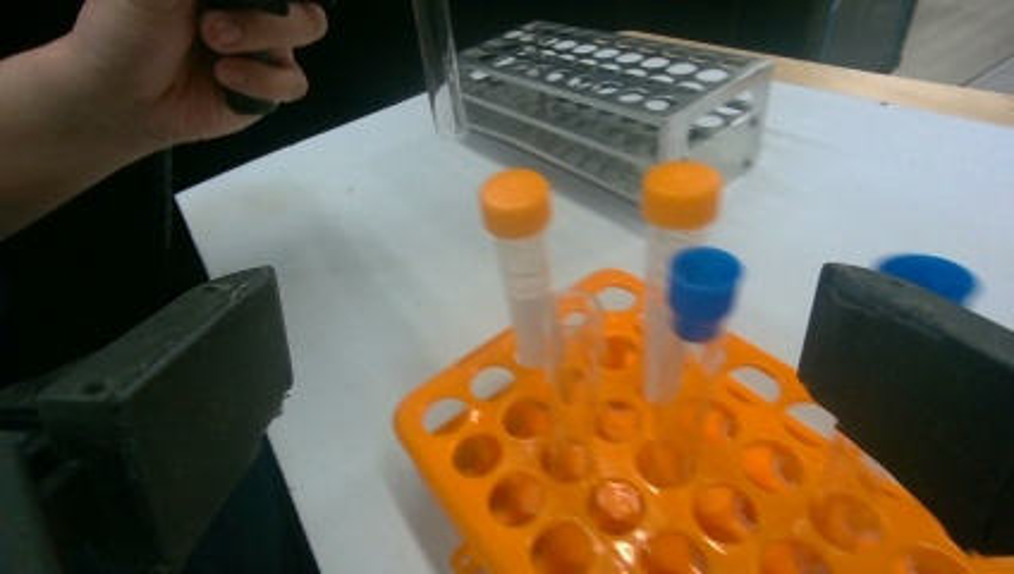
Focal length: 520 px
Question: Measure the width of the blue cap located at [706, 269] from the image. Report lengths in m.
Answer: 0.013 m

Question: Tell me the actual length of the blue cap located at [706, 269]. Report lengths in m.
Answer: 0.023 m

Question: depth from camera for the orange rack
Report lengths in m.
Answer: 0.150 m

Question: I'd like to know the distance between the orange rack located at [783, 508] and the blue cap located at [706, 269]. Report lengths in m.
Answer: 0.083 m

